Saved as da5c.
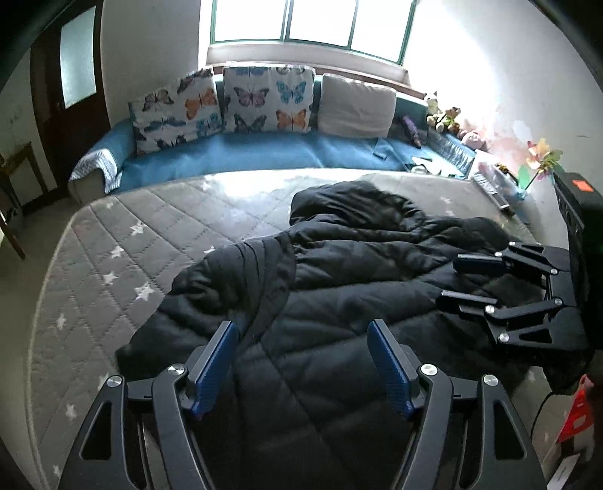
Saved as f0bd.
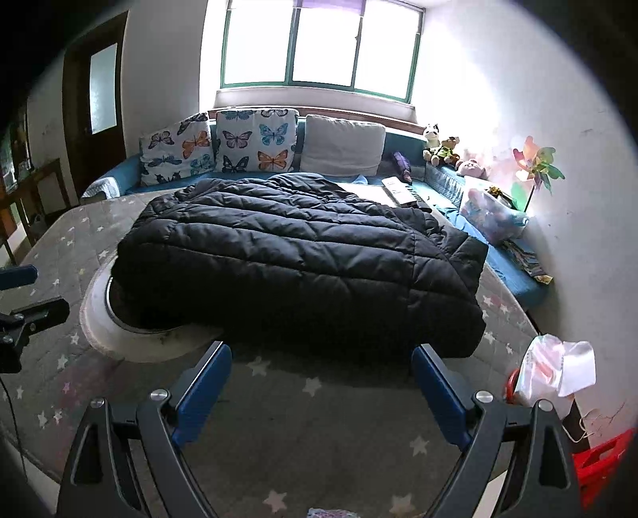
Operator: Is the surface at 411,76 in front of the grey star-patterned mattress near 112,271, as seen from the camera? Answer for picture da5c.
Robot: no
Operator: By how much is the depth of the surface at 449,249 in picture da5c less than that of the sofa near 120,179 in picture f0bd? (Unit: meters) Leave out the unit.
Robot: 0.76
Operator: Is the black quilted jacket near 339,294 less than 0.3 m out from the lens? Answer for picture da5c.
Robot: yes
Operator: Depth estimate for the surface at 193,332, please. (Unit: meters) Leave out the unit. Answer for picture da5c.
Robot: 0.15
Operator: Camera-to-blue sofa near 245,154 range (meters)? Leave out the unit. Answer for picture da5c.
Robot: 1.32
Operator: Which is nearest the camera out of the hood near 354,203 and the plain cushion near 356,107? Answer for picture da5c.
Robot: hood
